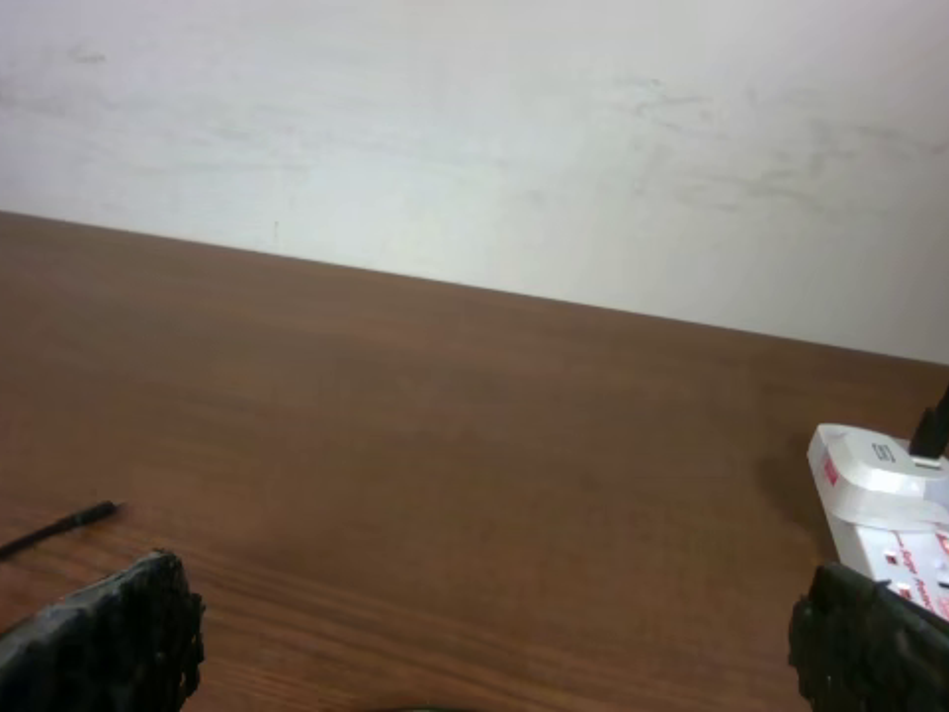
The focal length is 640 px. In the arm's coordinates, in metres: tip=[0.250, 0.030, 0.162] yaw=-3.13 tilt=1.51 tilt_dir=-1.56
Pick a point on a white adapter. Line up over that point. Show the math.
White adapter: pixel (896, 501)
Going straight down, the gripper lands: below the picture
Gap right in the picture ≈ 0.211 m
Gap up in the picture ≈ 0.187 m
Picture right, in the arm's axes = (cos(yaw), sin(yaw)) = (cos(-3.13), sin(-3.13)) = (-1.000, -0.012)
Picture up, in the arm's axes = (-sin(yaw), cos(yaw)) = (0.012, -1.000)
Move = gap right × picture right + gap up × picture up = 0.211 × (-1.000, -0.012) + 0.187 × (0.012, -1.000) = (-0.209, -0.190) m
Goal = tip + move = (0.250, 0.030) + (-0.209, -0.190) = (0.041, -0.160) m
Length of the move = √((-0.209)² + (-0.190)²) = 0.282 m
Lined up before the move (within 0.02 m)? 0.282 ≥ 0.02, so no
